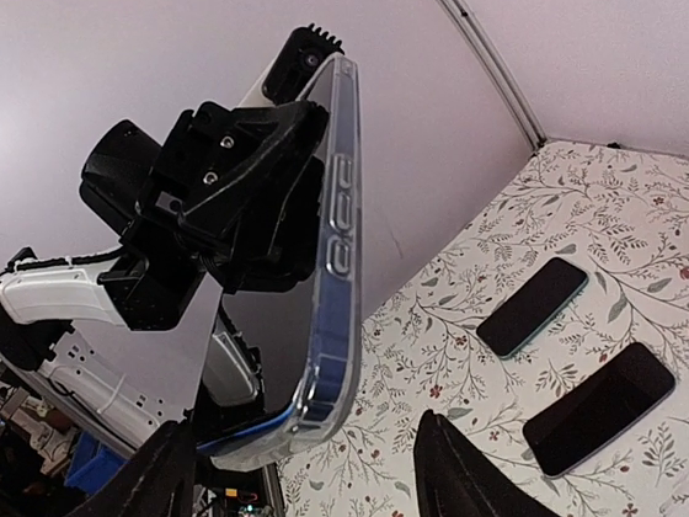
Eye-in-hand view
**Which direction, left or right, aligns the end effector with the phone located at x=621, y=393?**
right

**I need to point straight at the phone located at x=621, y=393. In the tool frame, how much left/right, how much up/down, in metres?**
right by 0.291, then down by 0.168

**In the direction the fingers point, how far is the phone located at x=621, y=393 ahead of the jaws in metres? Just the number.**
0.125

